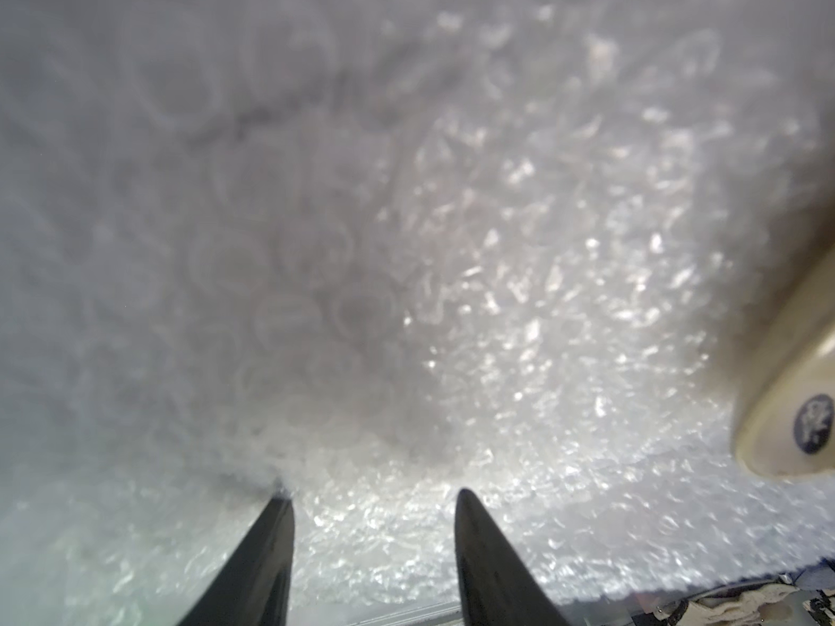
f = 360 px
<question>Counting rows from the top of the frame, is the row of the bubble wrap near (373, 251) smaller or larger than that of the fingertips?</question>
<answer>smaller</answer>
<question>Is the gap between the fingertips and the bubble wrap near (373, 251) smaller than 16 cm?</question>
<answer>yes</answer>
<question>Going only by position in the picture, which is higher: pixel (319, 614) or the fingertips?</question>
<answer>the fingertips</answer>
